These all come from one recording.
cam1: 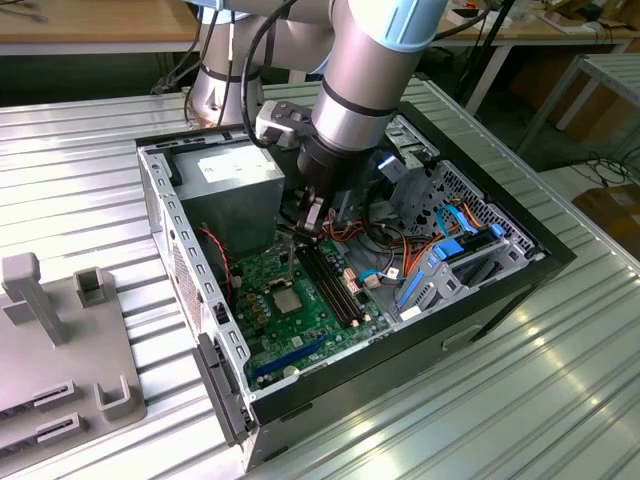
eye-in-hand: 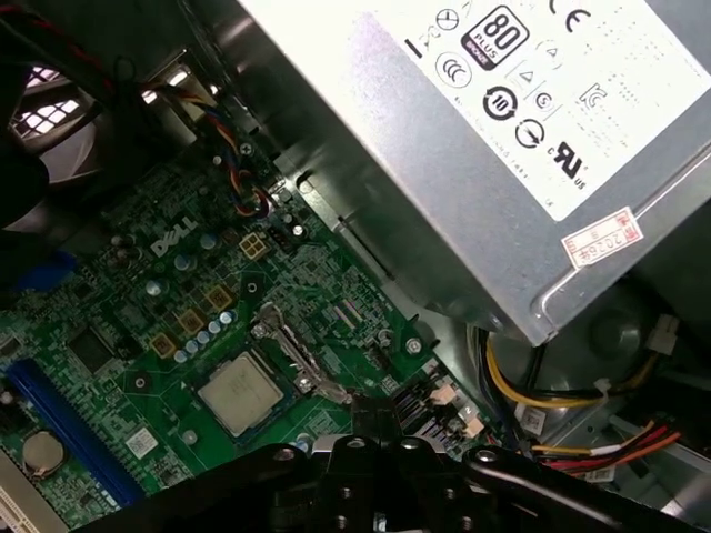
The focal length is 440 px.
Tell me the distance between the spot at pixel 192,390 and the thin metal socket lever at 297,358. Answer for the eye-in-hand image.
55 mm
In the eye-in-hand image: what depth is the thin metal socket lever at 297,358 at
225 mm
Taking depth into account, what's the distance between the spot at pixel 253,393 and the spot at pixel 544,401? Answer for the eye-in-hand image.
134 mm
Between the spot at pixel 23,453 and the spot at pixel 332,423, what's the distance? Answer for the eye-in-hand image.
155 mm
